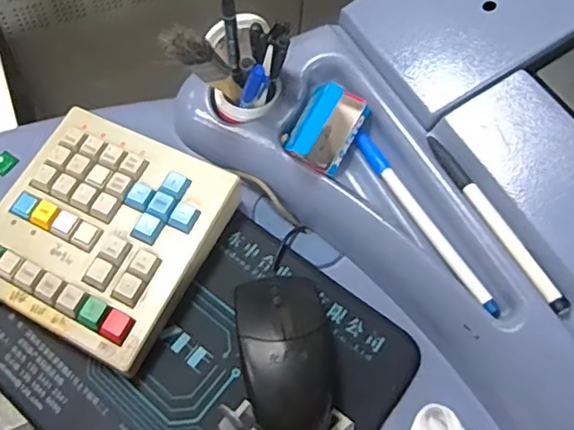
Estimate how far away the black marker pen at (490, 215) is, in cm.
36.8
